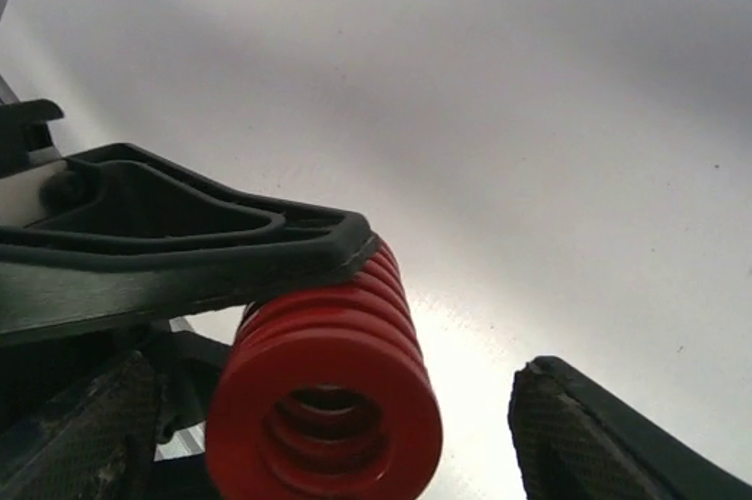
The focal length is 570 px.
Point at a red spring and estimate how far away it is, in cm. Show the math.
Position in the image: (326, 429)
Edge pixels: (205, 436), (426, 372)
Size in the image = √((426 - 205)² + (436 - 372)²) = 230 px
True size ≈ 3.1 cm
Depth = focal length · true size / size in the image = 570 · 3.1 / 230 = 7.7 cm
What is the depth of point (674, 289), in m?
0.207
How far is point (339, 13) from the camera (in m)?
0.305
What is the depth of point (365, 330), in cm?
7.5
